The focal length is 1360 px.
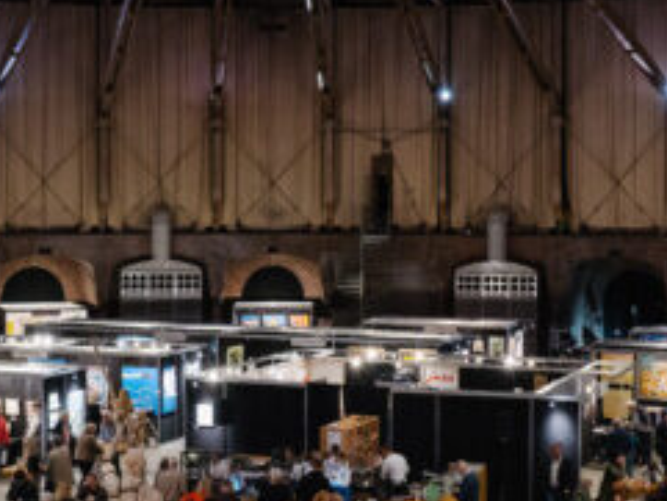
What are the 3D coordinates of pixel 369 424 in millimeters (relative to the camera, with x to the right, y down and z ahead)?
(553, 2746, 21439)

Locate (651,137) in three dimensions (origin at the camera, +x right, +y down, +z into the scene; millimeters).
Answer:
(8849, -3161, 38465)

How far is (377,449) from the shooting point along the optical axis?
68.9 ft

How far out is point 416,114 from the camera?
4066 centimetres

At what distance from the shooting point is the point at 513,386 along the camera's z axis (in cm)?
2247

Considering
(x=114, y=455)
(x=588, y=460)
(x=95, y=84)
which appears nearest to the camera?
(x=114, y=455)

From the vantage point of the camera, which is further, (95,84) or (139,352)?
(95,84)

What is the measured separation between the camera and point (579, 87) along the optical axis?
3929 centimetres

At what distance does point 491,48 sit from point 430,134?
3.05 meters

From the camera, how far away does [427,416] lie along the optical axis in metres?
21.8

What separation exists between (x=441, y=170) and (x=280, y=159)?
4.84 metres

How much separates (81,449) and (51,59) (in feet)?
71.8

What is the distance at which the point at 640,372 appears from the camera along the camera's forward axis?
89.3ft

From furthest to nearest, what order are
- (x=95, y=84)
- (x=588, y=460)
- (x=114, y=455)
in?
(x=95, y=84), (x=588, y=460), (x=114, y=455)

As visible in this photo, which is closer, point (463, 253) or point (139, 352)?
point (139, 352)

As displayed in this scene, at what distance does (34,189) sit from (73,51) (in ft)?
14.0

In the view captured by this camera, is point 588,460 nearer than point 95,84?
Yes

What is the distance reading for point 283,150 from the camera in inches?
1618

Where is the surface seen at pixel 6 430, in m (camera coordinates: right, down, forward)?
(-5.39, 2.97, 22.17)

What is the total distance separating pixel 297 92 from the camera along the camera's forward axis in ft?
135

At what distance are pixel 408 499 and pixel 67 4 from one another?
2537cm

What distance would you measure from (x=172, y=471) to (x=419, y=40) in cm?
1959

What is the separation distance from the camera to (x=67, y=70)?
131 ft
